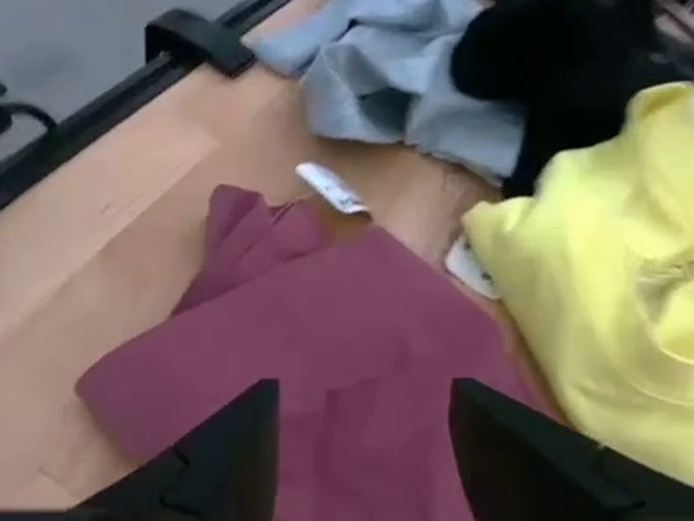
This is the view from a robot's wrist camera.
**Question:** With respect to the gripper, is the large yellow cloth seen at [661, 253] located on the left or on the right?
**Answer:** Right.

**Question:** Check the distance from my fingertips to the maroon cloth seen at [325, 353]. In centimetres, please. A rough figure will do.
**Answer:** 10 cm.

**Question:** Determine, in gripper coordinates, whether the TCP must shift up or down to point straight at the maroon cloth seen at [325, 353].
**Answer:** Down.

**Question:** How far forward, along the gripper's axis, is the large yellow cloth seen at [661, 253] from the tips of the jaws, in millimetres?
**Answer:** 141 mm.

